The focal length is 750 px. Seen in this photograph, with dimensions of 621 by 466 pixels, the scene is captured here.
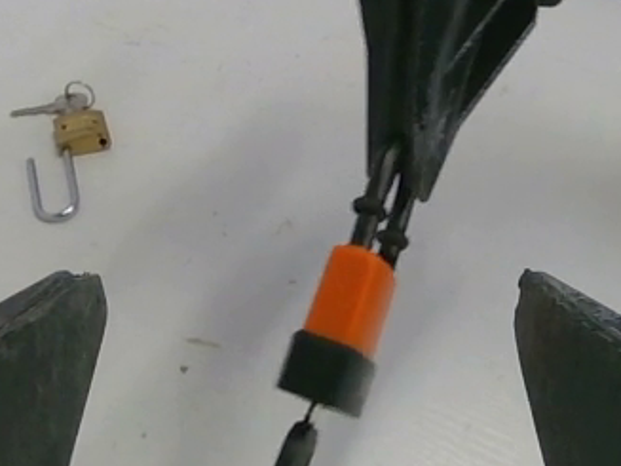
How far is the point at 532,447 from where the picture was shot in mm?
321

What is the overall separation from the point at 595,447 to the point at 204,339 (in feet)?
0.832

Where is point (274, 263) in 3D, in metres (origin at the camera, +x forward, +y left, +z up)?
(0.383, 0.019, -0.015)

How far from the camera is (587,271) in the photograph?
0.398 m

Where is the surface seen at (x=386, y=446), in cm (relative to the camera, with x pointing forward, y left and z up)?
(31.5, -3.2, -8.9)

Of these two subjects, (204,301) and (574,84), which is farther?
(574,84)

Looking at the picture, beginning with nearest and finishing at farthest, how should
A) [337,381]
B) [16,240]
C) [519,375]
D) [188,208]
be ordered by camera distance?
[337,381] → [519,375] → [16,240] → [188,208]

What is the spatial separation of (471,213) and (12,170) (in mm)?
260

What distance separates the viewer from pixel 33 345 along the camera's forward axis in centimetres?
11.7

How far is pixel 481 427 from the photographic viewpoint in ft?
1.070

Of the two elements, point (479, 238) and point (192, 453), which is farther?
point (479, 238)

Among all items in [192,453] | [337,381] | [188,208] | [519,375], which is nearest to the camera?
[337,381]

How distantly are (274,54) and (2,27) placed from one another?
0.637 ft

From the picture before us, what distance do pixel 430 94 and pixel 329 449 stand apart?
0.167 metres

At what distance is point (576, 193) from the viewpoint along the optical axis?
444 mm

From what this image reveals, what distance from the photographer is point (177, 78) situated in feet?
1.612

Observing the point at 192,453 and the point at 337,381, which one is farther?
the point at 192,453

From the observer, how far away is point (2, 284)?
1.174ft

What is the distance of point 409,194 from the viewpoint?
0.220 metres

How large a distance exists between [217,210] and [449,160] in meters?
0.147

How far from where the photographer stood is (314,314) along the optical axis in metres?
0.196

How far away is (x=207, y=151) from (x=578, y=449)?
13.86 inches

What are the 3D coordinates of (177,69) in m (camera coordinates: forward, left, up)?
(0.501, 0.090, 0.111)
